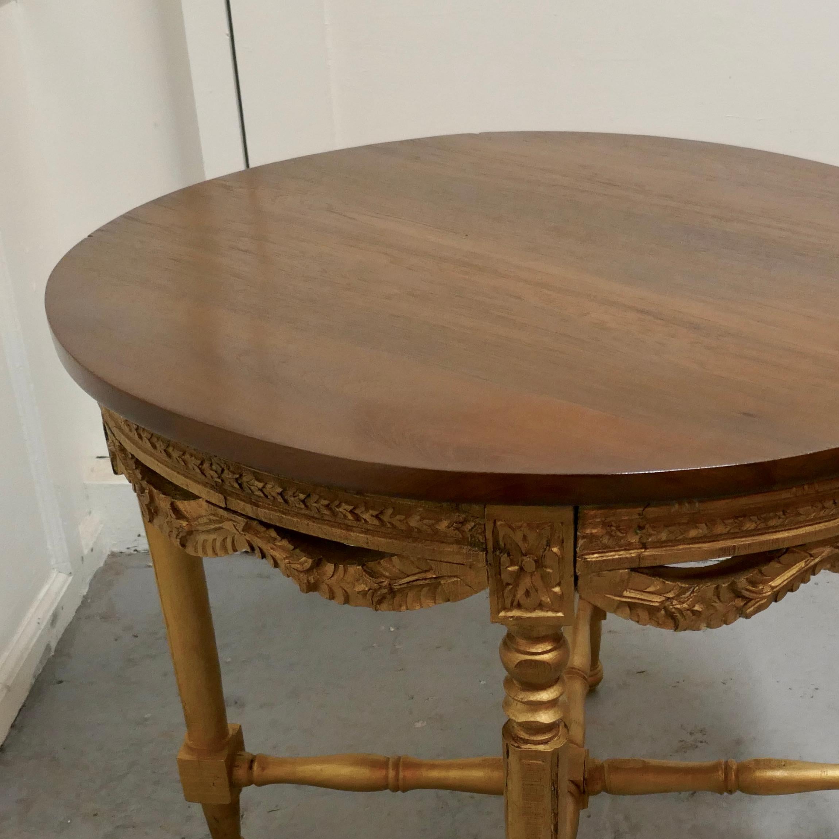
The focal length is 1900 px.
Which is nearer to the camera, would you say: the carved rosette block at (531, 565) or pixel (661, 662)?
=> The carved rosette block at (531, 565).
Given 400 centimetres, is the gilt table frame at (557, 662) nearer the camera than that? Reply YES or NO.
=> YES.
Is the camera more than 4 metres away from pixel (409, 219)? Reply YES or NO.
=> NO.
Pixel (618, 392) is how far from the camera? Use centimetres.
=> 143.9 centimetres.
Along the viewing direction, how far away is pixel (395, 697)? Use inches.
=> 94.4 inches.
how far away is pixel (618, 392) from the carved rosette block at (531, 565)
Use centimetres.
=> 15.2 centimetres.
